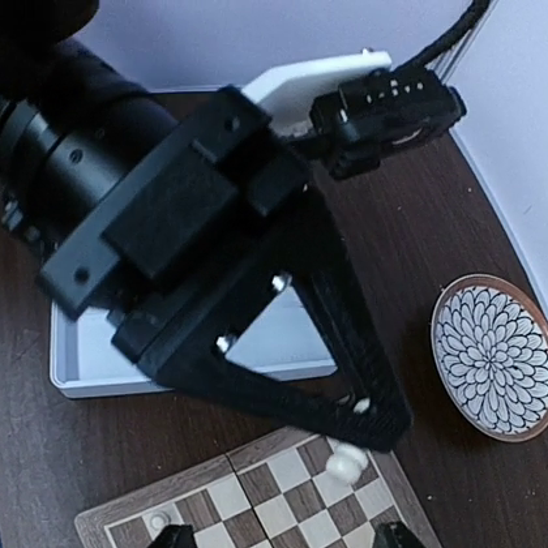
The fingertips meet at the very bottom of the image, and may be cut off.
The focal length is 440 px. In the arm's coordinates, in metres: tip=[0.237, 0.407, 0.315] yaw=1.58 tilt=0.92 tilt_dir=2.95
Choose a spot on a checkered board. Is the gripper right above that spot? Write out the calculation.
Checkered board: pixel (285, 531)
Spot straight below the gripper: (195, 529)
Offset right in the image ≈ 0.074 m
Offset up in the image ≈ 0.000 m
Image right, in the arm's axes = (cos(yaw), sin(yaw)) = (cos(1.58), sin(1.58)) = (-0.009, 1.000)
Image up, in the arm's axes = (-sin(yaw), cos(yaw)) = (-1.000, -0.009)
Move = offset right × image right + offset up × image up = 0.074 × (-0.009, 1.000) + 0.000 × (-1.000, -0.009) = (-0.001, 0.074) m
New position = tip + move = (0.237, 0.407) + (-0.001, 0.074) = (0.236, 0.481) m
Distance to move = √((-0.001)² + 0.074²) = 0.074 m
Lined up (within 0.02 m)? 0.074 ≥ 0.02, so no
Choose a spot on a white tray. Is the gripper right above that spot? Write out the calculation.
White tray: pixel (281, 346)
Spot straight below the gripper: (195, 529)
Offset right in the image ≈ 0.077 m
Offset up in the image ≈ 0.178 m
Image right, in the arm's axes = (cos(yaw), sin(yaw)) = (cos(1.58), sin(1.58)) = (-0.009, 1.000)
Image up, in the arm's axes = (-sin(yaw), cos(yaw)) = (-1.000, -0.009)
Move = offset right × image right + offset up × image up = 0.077 × (-0.009, 1.000) + 0.178 × (-1.000, -0.009) = (-0.179, 0.075) m
New position = tip + move = (0.237, 0.407) + (-0.179, 0.075) = (0.058, 0.482) m
Distance to move = √((-0.179)² + 0.075²) = 0.194 m
Lined up (within 0.02 m)? 0.194 ≥ 0.02, so no
